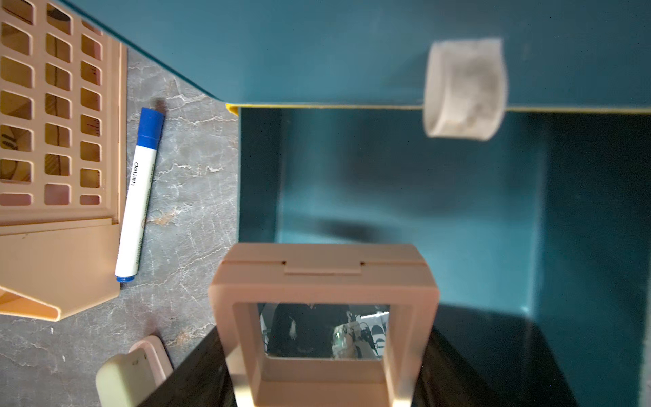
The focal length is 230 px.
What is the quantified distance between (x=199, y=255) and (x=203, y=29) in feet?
0.601

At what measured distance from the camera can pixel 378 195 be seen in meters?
0.168

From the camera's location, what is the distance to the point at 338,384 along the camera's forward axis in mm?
89

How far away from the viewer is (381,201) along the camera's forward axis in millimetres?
168

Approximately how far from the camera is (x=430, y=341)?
7.8 cm

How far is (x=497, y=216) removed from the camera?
0.151 meters

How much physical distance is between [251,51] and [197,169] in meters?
0.163

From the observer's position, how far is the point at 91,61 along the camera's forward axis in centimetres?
19.3

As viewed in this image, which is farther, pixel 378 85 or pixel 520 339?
pixel 520 339

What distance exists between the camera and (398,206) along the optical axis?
16.5cm

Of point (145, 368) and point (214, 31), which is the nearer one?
point (214, 31)

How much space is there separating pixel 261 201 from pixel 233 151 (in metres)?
0.069

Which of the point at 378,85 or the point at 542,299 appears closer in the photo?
the point at 378,85

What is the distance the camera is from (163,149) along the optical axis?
21.1cm

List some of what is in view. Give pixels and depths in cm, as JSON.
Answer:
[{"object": "open teal drawer", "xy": [494, 228], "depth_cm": 15.2}, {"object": "tan brooch box", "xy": [324, 281], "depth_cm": 6.6}, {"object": "marker", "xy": [135, 196], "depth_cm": 19.9}]

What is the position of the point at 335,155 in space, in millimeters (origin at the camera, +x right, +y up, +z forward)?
(11, 31, 174)

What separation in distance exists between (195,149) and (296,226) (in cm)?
11.4

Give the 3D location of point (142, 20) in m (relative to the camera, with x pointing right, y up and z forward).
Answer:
(-0.045, 0.043, 0.058)
